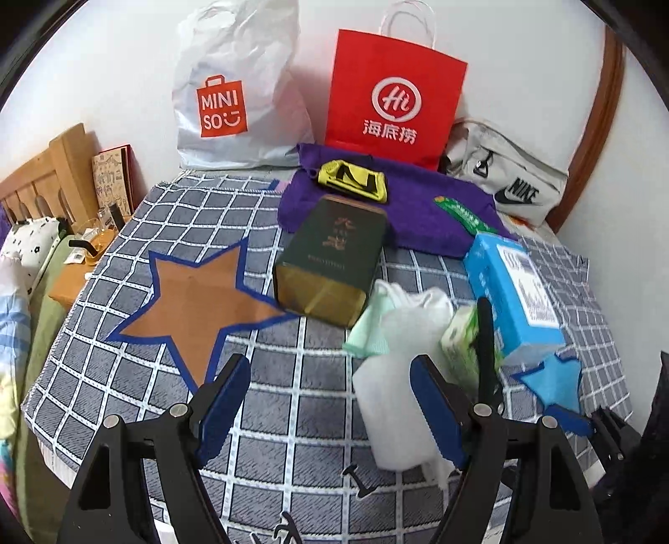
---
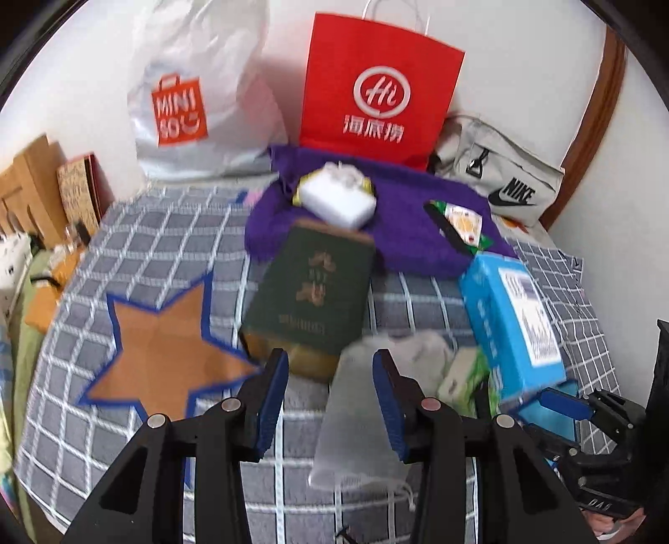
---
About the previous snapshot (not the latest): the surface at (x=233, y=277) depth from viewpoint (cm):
25.7
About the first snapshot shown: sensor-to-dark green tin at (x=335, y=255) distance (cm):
20.7
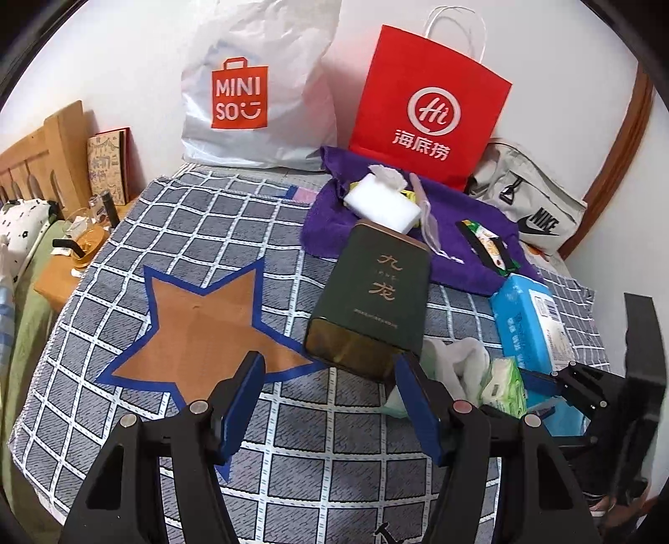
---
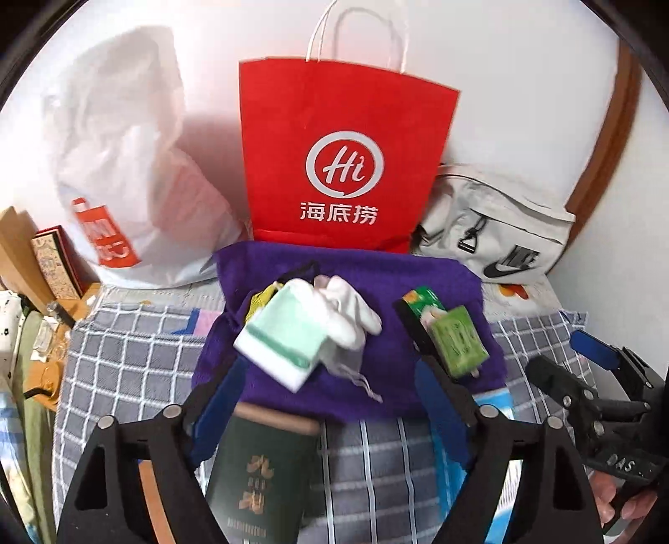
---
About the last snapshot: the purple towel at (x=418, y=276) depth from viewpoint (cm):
36.5
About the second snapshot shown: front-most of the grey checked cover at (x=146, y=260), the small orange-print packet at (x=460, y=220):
grey checked cover
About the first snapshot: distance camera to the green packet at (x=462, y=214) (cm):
39.2
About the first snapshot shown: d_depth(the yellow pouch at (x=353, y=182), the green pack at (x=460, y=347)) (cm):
17.3
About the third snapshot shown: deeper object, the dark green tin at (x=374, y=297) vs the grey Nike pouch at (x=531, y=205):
grey Nike pouch
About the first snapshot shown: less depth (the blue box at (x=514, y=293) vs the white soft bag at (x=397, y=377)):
white soft bag
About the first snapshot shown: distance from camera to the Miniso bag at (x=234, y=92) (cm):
26.8
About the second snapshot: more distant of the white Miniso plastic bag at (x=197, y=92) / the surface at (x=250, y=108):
surface at (x=250, y=108)
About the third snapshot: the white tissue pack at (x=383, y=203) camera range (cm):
28.2
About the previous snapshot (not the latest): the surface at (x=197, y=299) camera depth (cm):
21.0
